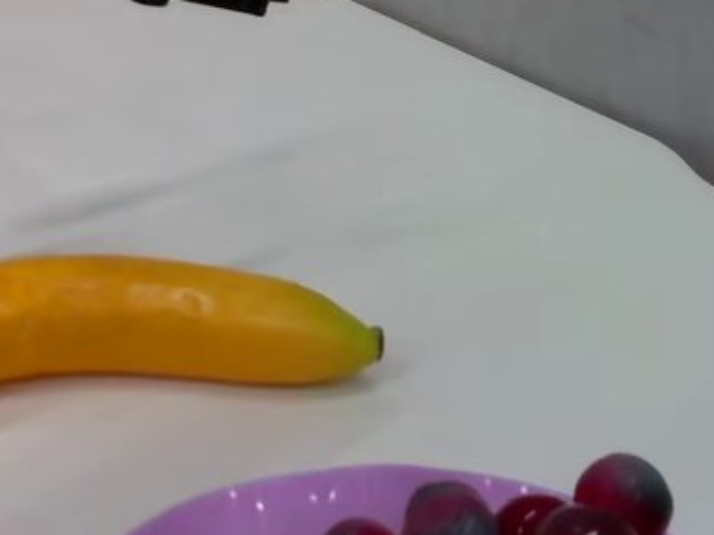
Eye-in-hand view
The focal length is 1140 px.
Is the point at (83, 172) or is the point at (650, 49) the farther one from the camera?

The point at (650, 49).

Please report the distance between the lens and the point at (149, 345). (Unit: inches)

15.5 inches.

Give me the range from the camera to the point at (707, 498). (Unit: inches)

15.1 inches.

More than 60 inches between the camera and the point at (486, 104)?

No.

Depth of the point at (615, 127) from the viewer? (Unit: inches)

25.6 inches.

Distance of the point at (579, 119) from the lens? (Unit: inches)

25.7 inches.

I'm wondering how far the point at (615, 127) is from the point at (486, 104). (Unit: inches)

3.0 inches.

